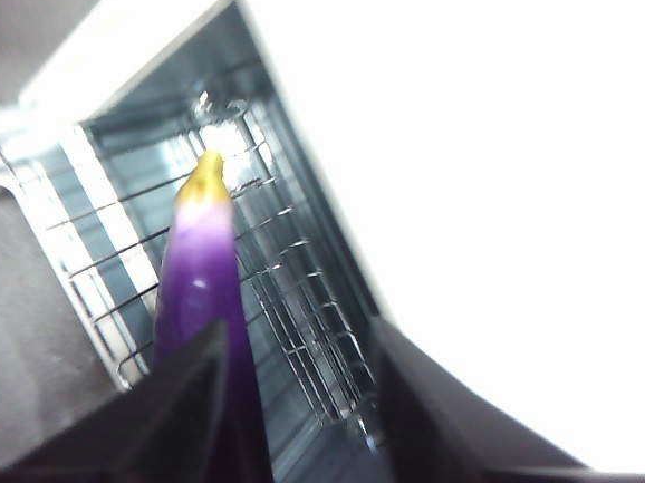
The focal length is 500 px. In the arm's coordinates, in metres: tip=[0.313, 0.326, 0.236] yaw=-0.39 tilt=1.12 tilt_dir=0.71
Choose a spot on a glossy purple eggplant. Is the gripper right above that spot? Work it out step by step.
Glossy purple eggplant: at (200, 287)
Going straight down, the gripper lands at: (4, 430)
Error right in the image ≈ 0.028 m
Error up in the image ≈ 0.050 m
Image right, in the arm's axes = (cos(yaw), sin(yaw)) = (cos(-0.39), sin(-0.39)) = (0.925, -0.380)
Image up, in the arm's axes = (-sin(yaw), cos(yaw)) = (0.380, 0.925)
Move = error right × image right + error up × image up = 0.028 × (0.925, -0.380) + 0.050 × (0.380, 0.925) = (0.045, 0.036) m
Target = tip + move = (0.313, 0.326) + (0.045, 0.036) = (0.358, 0.362) m
Length of the move = √(0.045² + 0.036²) = 0.058 m
Lined up (within 0.02 m)? 0.058 ≥ 0.02, so no
